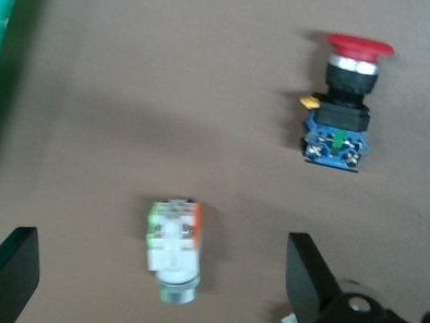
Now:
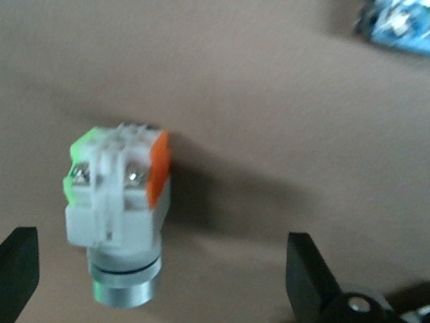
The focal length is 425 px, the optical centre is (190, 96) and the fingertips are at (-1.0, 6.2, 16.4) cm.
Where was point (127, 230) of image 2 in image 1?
[182, 261]
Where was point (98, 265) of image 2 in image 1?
[164, 280]
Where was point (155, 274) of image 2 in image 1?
[197, 284]
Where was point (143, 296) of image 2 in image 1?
[189, 297]
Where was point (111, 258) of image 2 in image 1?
[173, 276]
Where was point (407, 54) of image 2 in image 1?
[322, 165]
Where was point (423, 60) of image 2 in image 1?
[330, 168]
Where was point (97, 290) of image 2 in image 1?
[163, 294]
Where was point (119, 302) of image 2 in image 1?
[176, 301]
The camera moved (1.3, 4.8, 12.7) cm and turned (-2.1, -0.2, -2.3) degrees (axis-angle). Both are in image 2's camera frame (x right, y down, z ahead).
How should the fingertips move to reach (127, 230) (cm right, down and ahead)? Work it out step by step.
In image 1: (182, 261)
Lens distortion: small
Corrected for the turn = (182, 261) rotated by (2.1, 0.2, 2.3) degrees = (177, 243)
Shift in x = 177 - 127 = 50 px
Pixels from centre = 177 - 190 = -13 px
Depth = (focal length * move right - pixels from centre * move ahead) / shift = (425 * 1.3 - (-13) * 12.7) / 50 = (552.5 - (-165.1)) / 50 = 717.6 / 50 = 14.4 cm
Right of the camera = (x - centre x) * depth / focal length = (127 - 190) * 14.4 / 425 = -2.1 cm
Down from the camera = (y - centre y) * depth / focal length = (230 - 96) * 14.4 / 425 = 4.5 cm
From the fingertips = (right, down, depth) - fingertips = (-2.1, 4.5, 14.4) - (-1.0, 6.2, 16.4) = (-1.1, -1.7, -2.0) cm
Between the fingers? no
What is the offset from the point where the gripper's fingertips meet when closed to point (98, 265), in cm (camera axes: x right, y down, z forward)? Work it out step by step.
In image 1: (164, 280)
Lens distortion: small
Corrected for the turn = (164, 280) rotated by (2.1, 0.2, 2.3) degrees = (159, 261)
Shift in x = 159 - 98 = 61 px
Pixels from centre = 159 - 190 = -31 px
Depth = (focal length * move right - pixels from centre * move ahead) / shift = (425 * 1.3 - (-31) * 12.7) / 61 = (552.5 - (-393.7)) / 61 = 946.2 / 61 = 15.5 cm
Right of the camera = (x - centre x) * depth / focal length = (98 - 190) * 15.5 / 425 = -3.4 cm
Down from the camera = (y - centre y) * depth / focal length = (265 - 96) * 15.5 / 425 = 6.2 cm
From the fingertips = (right, down, depth) - fingertips = (-3.4, 6.2, 15.5) - (-1.0, 6.2, 16.4) = (-2.4, 0.0, -0.9) cm
Between the fingers? maybe
